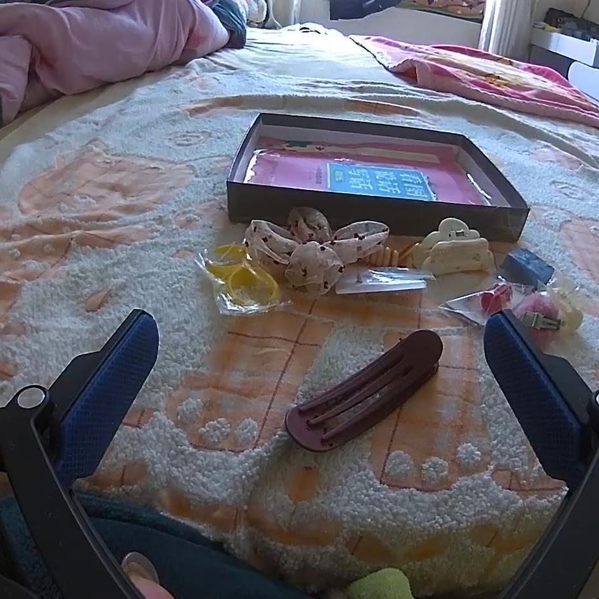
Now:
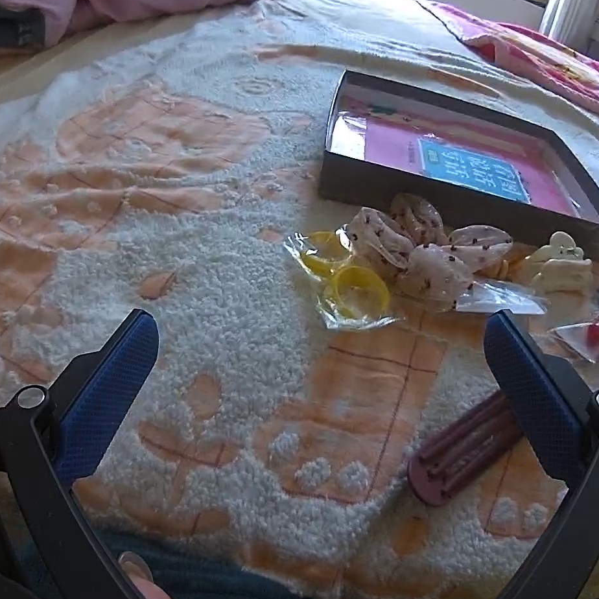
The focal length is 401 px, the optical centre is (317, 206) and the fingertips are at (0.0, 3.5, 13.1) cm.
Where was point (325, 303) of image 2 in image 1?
[221, 296]
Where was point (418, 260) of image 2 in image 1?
[299, 255]
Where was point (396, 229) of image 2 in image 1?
[284, 235]
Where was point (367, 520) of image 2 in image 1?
[256, 464]
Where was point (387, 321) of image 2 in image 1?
[270, 306]
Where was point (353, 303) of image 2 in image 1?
[245, 295]
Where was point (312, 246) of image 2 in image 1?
[215, 257]
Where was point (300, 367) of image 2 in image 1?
[203, 348]
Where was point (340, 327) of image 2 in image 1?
[231, 313]
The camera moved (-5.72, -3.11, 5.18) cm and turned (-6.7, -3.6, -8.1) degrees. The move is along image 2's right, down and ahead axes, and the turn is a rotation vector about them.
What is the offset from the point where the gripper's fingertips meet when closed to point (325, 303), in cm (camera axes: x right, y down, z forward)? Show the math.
In image 1: (221, 296)
Lens distortion: small
Without the rotation = (221, 296) rotated by (6.7, 3.6, 8.1) degrees = (241, 235)
Shift in x = 241 - 325 = -84 px
Pixels from centre = 241 - 317 = -76 px
Depth = (focal length * move right - pixels from centre * move ahead) / shift = (401 * (-5.72) - (-76) * 5.18) / (-84) = (-2293.72 - (-393.68)) / (-84) = -1900.04 / (-84) = 22.6 cm
Right of the camera = (x - centre x) * depth / focal length = (325 - 317) * 22.6 / 401 = 0.5 cm
Down from the camera = (y - centre y) * depth / focal length = (303 - 206) * 22.6 / 401 = 5.5 cm
Offset = (right, down, depth) - fingertips = (0.5, 5.5, 22.6) - (0.0, 3.5, 13.1) = (0.5, 2.0, 9.5) cm
Between the fingers? no
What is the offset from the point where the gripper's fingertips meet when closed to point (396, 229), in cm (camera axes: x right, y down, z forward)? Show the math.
In image 1: (284, 235)
Lens distortion: small
Without the rotation = (284, 235) rotated by (6.7, 3.6, 8.1) degrees = (309, 185)
Shift in x = 309 - 396 = -87 px
Pixels from centre = 309 - 317 = -8 px
Depth = (focal length * move right - pixels from centre * move ahead) / shift = (401 * (-5.72) - (-8) * 5.18) / (-87) = (-2293.72 - (-41.44)) / (-87) = -2252.28 / (-87) = 25.9 cm
Right of the camera = (x - centre x) * depth / focal length = (396 - 317) * 25.9 / 401 = 5.1 cm
Down from the camera = (y - centre y) * depth / focal length = (229 - 206) * 25.9 / 401 = 1.5 cm
Offset = (right, down, depth) - fingertips = (5.1, 1.5, 25.9) - (0.0, 3.5, 13.1) = (5.1, -2.0, 12.8) cm
Between the fingers? no
